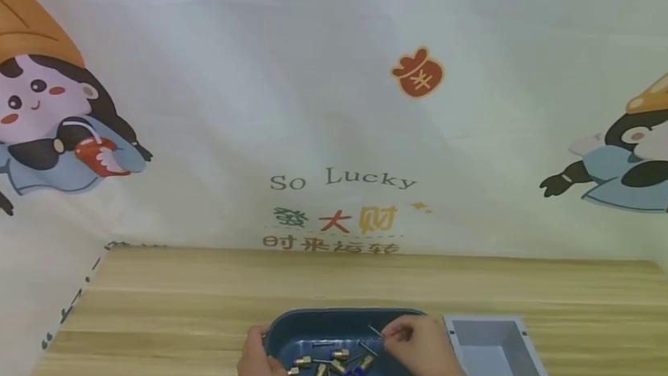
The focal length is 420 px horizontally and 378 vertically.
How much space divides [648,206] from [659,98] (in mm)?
238

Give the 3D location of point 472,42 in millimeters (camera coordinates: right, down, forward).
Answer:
(142, -167, 424)

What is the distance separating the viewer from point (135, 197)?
0.650 meters

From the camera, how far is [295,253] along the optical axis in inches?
31.16

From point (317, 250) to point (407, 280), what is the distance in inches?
6.64

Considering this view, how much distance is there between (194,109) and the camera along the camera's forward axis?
20.03 inches

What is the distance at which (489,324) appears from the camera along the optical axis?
25.39 inches

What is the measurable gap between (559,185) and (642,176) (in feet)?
0.316

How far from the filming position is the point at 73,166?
0.575 metres

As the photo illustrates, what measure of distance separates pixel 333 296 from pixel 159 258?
329mm

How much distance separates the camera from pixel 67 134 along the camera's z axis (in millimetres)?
536

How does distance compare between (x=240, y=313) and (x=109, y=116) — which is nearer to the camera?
(x=109, y=116)

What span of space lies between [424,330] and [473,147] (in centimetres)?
25.6

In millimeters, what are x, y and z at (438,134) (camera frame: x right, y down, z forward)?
(129, -74, 520)

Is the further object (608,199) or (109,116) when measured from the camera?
(608,199)

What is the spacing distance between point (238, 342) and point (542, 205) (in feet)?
1.653

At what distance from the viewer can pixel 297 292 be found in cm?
69.8

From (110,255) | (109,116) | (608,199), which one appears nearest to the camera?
(109,116)

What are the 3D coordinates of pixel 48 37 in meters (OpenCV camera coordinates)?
(-0.316, -0.185, 0.435)

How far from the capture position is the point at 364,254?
0.793m

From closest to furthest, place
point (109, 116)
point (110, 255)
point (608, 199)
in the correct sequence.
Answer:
1. point (109, 116)
2. point (608, 199)
3. point (110, 255)

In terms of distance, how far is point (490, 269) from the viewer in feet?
2.545
